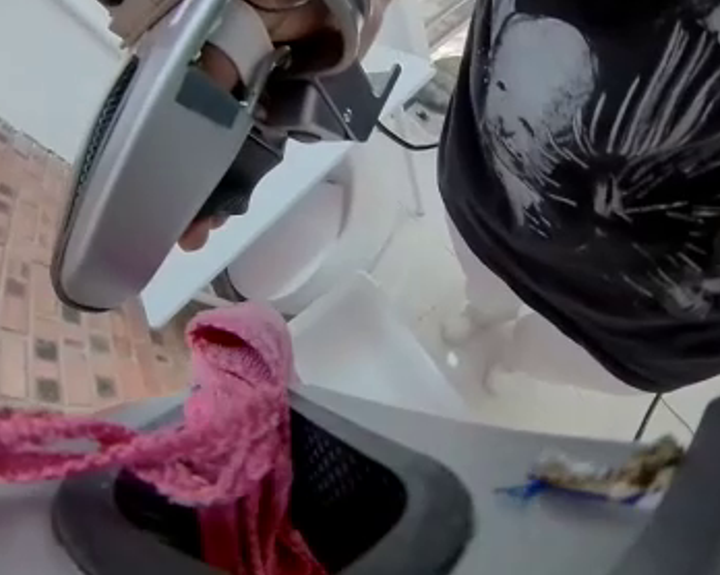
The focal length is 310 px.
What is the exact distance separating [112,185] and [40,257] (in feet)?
2.320

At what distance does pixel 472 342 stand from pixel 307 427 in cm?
88.9

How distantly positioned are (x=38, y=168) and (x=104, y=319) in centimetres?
49.2

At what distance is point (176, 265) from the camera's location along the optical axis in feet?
1.873

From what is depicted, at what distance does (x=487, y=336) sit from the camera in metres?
0.891

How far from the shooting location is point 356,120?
140mm

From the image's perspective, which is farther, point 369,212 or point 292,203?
point 369,212

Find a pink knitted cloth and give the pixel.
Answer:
(232, 427)

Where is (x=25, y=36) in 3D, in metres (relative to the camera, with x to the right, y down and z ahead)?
(-0.794, -0.601, 0.327)

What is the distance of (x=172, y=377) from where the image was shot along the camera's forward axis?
0.652 m

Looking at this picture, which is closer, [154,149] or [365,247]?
[154,149]

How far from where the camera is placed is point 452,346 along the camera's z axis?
36.39 inches

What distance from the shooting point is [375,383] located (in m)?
0.394

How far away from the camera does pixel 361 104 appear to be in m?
0.137

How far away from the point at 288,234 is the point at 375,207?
271 mm

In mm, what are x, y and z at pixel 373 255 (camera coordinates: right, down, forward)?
(46, -104, 1040)

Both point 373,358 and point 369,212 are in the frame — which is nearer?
point 373,358

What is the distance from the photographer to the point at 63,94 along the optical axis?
503 millimetres
